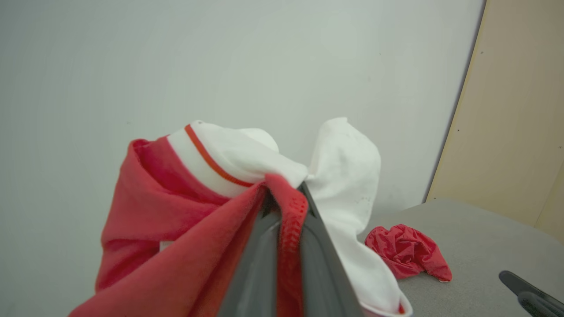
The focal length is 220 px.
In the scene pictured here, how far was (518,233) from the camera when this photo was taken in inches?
27.21

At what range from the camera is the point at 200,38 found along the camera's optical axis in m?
0.492

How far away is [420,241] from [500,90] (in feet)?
3.622

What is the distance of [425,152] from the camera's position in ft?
4.452

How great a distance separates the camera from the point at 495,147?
1.111m

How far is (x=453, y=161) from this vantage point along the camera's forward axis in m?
1.290

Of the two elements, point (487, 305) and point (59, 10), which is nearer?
point (59, 10)

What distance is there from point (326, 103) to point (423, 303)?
628mm

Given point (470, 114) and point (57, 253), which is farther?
point (470, 114)

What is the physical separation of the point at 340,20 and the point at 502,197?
124.2cm

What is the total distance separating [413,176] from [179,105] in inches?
54.82

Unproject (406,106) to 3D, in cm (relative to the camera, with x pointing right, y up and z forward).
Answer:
(62.0, 30.1, 106.4)

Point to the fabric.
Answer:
[198,197]

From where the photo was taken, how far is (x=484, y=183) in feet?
3.810

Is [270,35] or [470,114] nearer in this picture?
[270,35]

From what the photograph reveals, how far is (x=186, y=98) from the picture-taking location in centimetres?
51.5

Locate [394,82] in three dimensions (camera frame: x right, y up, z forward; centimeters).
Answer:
(50.5, 37.9, 95.5)

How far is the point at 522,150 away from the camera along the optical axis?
102.7 cm
